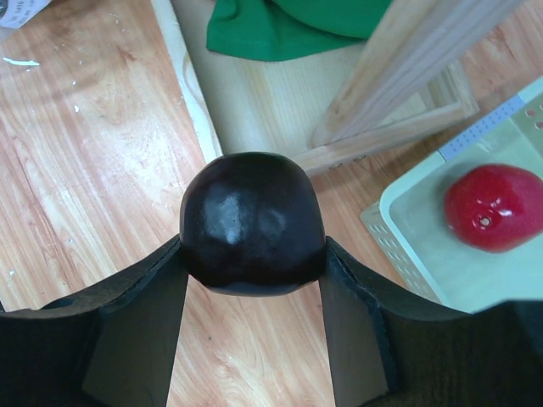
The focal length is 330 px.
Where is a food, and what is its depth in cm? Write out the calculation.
Pixel: (495, 203)
Edges: (493, 164), (493, 252)
Size in pixels = 252 - 164 = 88 px
Actual size ≈ 7.4 cm
Distance = focal length × actual size / size in pixels = 330 × 7.4 / 88 = 27.8 cm
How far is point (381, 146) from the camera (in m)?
0.273
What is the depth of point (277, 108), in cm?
32.1
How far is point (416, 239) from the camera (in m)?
0.318
